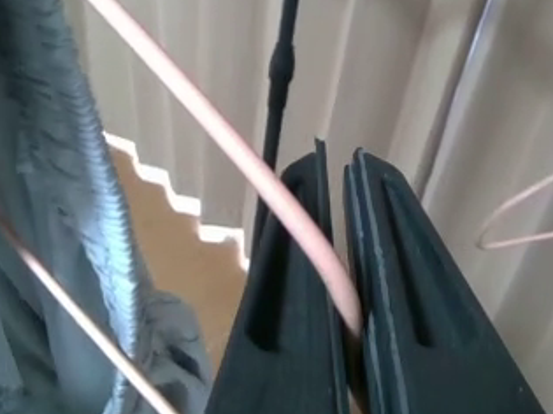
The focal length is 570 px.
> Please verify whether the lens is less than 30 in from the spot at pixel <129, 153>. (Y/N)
N
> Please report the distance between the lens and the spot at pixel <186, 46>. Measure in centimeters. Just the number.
119.7
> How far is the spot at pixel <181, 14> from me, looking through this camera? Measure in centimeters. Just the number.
114.5
